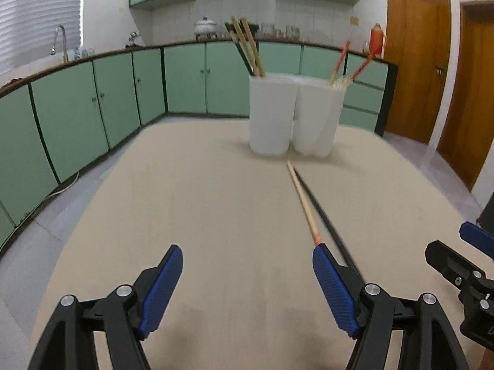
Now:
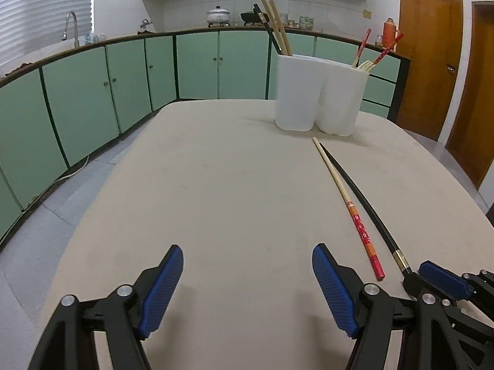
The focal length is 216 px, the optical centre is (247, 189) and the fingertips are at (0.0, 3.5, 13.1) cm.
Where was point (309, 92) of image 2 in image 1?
[282, 114]
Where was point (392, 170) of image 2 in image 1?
[369, 191]
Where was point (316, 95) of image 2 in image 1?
[290, 116]
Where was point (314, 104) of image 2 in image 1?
[289, 125]
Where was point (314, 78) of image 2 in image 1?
[286, 100]
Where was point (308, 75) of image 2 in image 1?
[280, 97]
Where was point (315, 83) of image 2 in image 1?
[288, 105]
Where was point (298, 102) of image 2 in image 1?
[270, 125]
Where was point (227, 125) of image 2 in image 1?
[201, 150]
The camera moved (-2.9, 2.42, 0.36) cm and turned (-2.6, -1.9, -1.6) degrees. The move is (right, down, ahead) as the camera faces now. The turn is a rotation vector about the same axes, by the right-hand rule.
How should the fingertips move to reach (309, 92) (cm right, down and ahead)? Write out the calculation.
In image 1: (282, 114)
Lens distortion: too large to triangulate
Depth ≈ 29.3 cm
Right of the camera ≈ 9.5 cm
Down from the camera ≈ -14.7 cm
Offset = (right, down, depth) - fingertips = (9.5, -14.7, 29.3) - (0.0, 3.5, 13.1) = (9.5, -18.2, 16.2) cm
Between the fingers? no
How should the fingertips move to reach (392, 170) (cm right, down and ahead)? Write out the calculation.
In image 1: (369, 191)
Lens distortion: too large to triangulate
Depth ≈ 26.4 cm
Right of the camera ≈ 21.4 cm
Down from the camera ≈ -2.8 cm
Offset = (right, down, depth) - fingertips = (21.4, -2.8, 26.4) - (0.0, 3.5, 13.1) = (21.4, -6.3, 13.3) cm
Between the fingers? no
